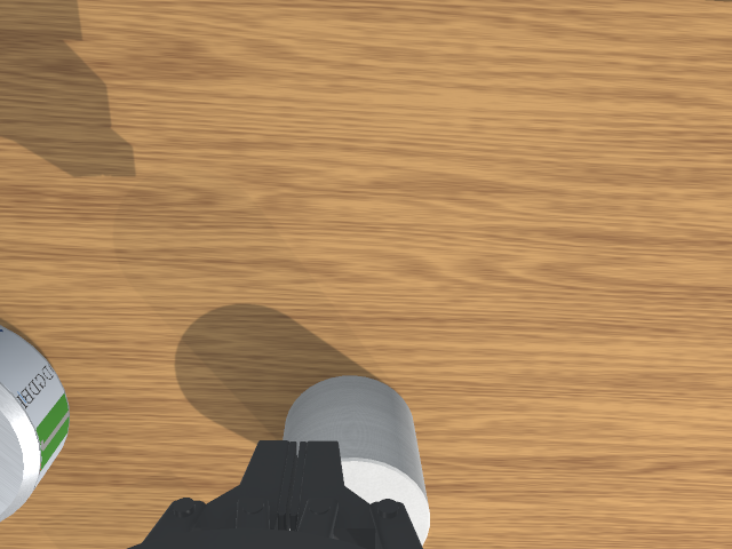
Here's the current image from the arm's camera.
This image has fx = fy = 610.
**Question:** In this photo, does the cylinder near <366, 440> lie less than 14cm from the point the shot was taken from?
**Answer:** No

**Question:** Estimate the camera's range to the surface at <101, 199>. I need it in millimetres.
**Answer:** About 228mm

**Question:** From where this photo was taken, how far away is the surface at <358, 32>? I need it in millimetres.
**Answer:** About 210mm

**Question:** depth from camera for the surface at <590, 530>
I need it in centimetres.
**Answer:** About 29.4cm

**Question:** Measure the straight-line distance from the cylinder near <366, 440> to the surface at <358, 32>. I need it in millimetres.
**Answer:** About 143mm

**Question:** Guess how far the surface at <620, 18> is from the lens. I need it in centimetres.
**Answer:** About 21.1cm

